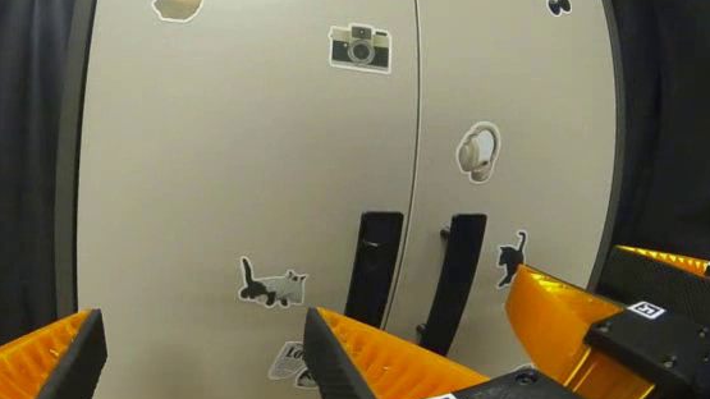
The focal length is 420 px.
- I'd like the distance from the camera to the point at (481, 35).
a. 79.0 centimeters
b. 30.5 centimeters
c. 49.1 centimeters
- b
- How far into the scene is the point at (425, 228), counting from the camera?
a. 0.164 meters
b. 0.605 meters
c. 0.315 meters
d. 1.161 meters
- c
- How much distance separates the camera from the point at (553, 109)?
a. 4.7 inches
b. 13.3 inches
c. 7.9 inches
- b
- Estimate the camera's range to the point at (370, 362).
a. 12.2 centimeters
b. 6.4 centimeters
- a
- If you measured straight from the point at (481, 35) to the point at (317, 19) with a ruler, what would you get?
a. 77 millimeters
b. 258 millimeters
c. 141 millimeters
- c
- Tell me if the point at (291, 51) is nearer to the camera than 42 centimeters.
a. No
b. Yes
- b
